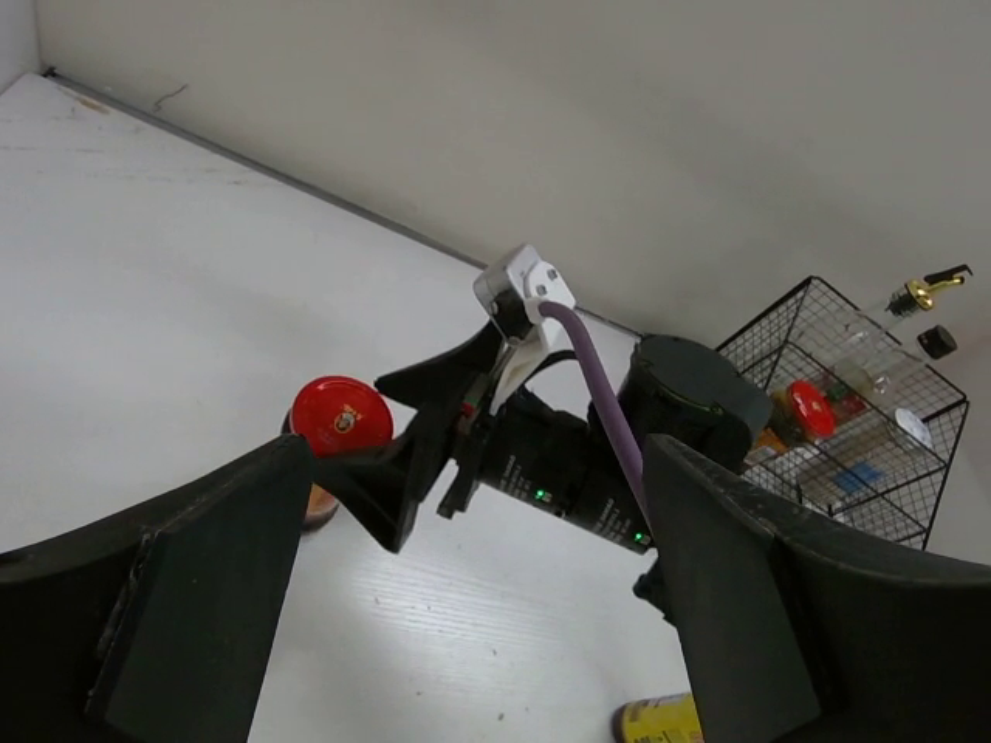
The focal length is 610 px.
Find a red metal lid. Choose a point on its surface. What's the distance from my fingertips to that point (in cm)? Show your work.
Where the fingertips would meet: pixel (475, 446), depth ≈ 14.9 cm
Red metal lid: pixel (338, 414), depth ≈ 37.6 cm
Forward = object depth − fingertip depth = 37.6 − 14.9 = 22.7 cm
Right of the fingertips ≈ -9.4 cm
Down from the fingertips ≈ 0.5 cm
Distance = √(forward² + right² + down²) = √(22.7² + (-9.4)² + 0.5²) = 24.6 cm
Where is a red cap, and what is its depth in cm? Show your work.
Location: (813, 414)
Edges: (797, 381), (825, 438)
Size in the image = √((825 − 797)² + (438 − 381)²) = 64 px
Actual size ≈ 6.3 cm
Distance = focal length × actual size ÷ size in the image = 610 × 6.3 ÷ 64 = 60.0 cm
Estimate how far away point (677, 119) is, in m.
0.623
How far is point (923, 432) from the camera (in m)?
0.691
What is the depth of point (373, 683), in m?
0.428
